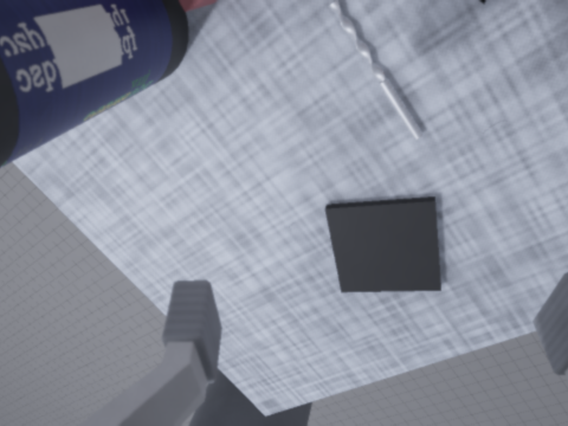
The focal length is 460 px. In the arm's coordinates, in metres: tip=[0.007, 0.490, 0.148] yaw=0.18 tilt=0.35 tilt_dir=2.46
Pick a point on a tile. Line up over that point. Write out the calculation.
Tile: at (386, 245)
Spot straight below the gripper: (395, 158)
Gap right in the picture ≈ 0.001 m
Gap up in the picture ≈ -0.041 m
Picture right, in the arm's axes = (cos(yaw), sin(yaw)) = (cos(0.18), sin(0.18)) = (0.984, 0.179)
Picture up, in the arm's axes = (-sin(yaw), cos(yaw)) = (-0.179, 0.984)
Move = gap right × picture right + gap up × picture up = 0.001 × (0.984, 0.179) + (-0.041) × (-0.179, 0.984) = (0.008, -0.040) m
Target = tip + move = (0.007, 0.490) + (0.008, -0.040) = (0.015, 0.450) m
Length of the move = √(0.008² + (-0.040)²) = 0.041 m
Already lined up (within 0.02 m)? 0.041 ≥ 0.02, so no
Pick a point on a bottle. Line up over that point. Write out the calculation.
Bottle: at (31, 75)
Spot straight below the gripper: (395, 158)
Gap right in the picture ≈ -0.084 m
Gap up in the picture ≈ 0.051 m
Picture right, in the arm's axes = (cos(yaw), sin(yaw)) = (cos(0.18), sin(0.18)) = (0.984, 0.179)
Picture up, in the arm's axes = (-sin(yaw), cos(yaw)) = (-0.179, 0.984)
Move = gap right × picture right + gap up × picture up = -0.084 × (0.984, 0.179) + 0.051 × (-0.179, 0.984) = (-0.092, 0.035) m
Target = tip + move = (0.007, 0.490) + (-0.092, 0.035) = (-0.085, 0.525) m
Length of the move = √((-0.092)² + 0.035²) = 0.098 m
Already lined up (within 0.02 m)? 0.098 ≥ 0.02, so no
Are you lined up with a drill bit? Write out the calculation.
Drill bit: at (379, 73)
Spot straight below the gripper: (395, 158)
Gap right in the picture ≈ -0.009 m
Gap up in the picture ≈ 0.034 m
Picture right, in the arm's axes = (cos(yaw), sin(yaw)) = (cos(0.18), sin(0.18)) = (0.984, 0.179)
Picture up, in the arm's axes = (-sin(yaw), cos(yaw)) = (-0.179, 0.984)
Move = gap right × picture right + gap up × picture up = -0.009 × (0.984, 0.179) + 0.034 × (-0.179, 0.984) = (-0.015, 0.032) m
Target = tip + move = (0.007, 0.490) + (-0.015, 0.032) = (-0.008, 0.522) m
Length of the move = √((-0.015)² + 0.032²) = 0.035 m
Lined up (within 0.02 m)? 0.035 ≥ 0.02, so no
